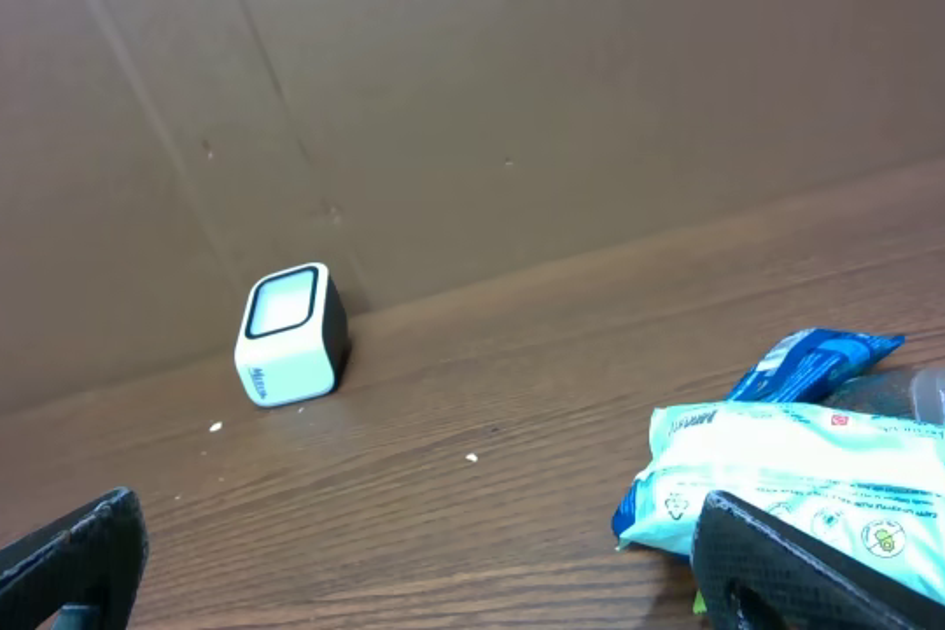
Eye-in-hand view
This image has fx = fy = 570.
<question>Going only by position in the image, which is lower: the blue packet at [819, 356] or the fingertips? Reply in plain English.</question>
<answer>The fingertips are lower in the image.</answer>
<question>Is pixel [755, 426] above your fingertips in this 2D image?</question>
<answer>Yes.</answer>
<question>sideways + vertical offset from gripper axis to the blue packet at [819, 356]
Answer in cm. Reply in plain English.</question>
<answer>To center the blue packet at [819, 356] on the tool axis, the gripper moves 21.5cm right and 7.6cm down.</answer>
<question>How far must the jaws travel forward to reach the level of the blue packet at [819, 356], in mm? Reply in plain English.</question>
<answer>The along-axis distance from the fingertips to the blue packet at [819, 356] works out to 195mm.</answer>
